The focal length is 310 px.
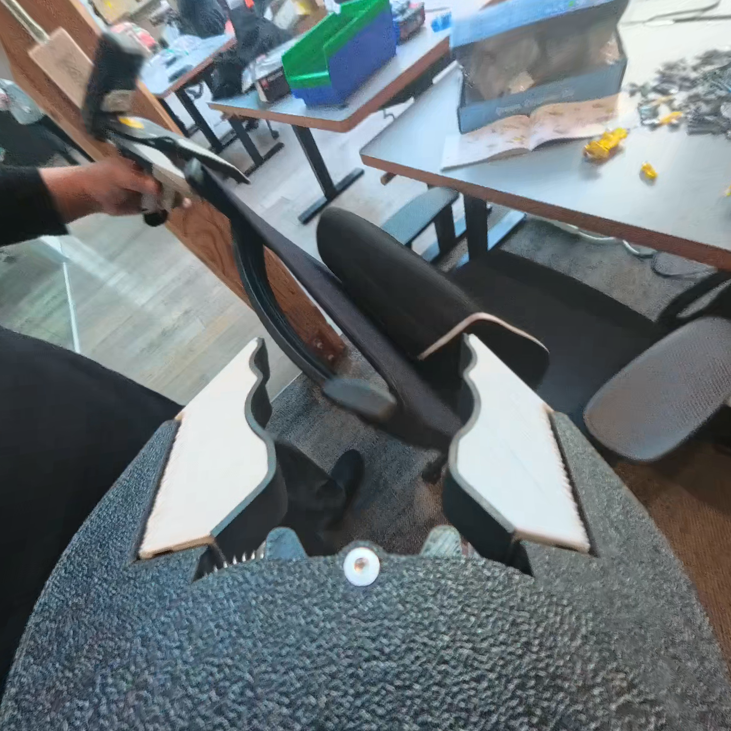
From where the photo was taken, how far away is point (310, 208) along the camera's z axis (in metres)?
2.121

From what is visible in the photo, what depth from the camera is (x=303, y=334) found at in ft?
4.113

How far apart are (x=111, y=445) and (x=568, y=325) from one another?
0.810 meters

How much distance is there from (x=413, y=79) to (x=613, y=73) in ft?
1.723

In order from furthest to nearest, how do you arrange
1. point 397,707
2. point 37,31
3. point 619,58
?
point 619,58 > point 37,31 > point 397,707

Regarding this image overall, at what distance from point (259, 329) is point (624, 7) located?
65.11 inches

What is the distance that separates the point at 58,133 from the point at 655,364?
4.872 m

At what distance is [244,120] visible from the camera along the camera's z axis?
324.3 cm

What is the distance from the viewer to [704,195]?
1.562 ft

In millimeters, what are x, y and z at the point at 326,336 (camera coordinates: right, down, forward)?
(-170, -128, 1332)

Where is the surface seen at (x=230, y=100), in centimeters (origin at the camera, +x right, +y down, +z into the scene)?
(-60.2, -118.0, 138.6)

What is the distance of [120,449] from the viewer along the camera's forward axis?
0.291m

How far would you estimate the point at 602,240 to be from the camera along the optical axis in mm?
1265

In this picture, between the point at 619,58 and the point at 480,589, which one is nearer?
the point at 480,589

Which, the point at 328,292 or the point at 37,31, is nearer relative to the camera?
the point at 328,292

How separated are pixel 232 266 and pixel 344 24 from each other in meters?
0.867

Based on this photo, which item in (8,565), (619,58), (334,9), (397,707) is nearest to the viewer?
(397,707)

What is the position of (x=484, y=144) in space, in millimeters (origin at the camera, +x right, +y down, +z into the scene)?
(269, -503, 710)

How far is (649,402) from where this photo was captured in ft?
1.300

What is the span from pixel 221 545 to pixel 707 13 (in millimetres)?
1257

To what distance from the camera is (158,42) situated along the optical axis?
346.4cm

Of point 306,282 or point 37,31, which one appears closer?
point 306,282

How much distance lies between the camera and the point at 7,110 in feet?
8.993
